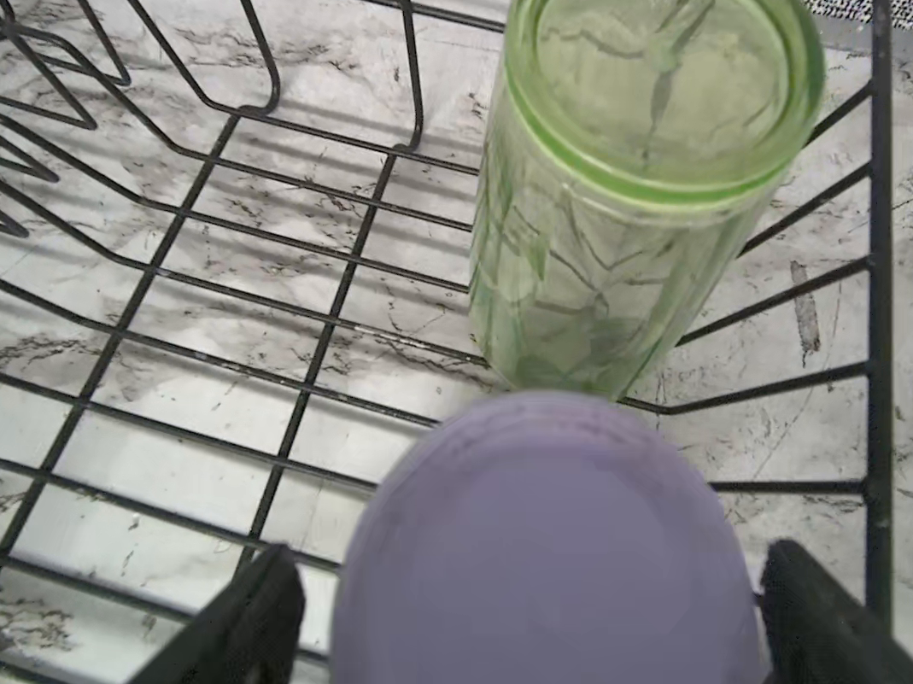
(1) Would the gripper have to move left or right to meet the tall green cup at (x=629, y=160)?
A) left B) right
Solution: B)
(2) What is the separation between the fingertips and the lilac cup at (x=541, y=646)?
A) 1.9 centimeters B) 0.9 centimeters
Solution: A)
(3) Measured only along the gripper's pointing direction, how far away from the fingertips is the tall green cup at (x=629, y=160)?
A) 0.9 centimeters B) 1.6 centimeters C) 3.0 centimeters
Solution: C)
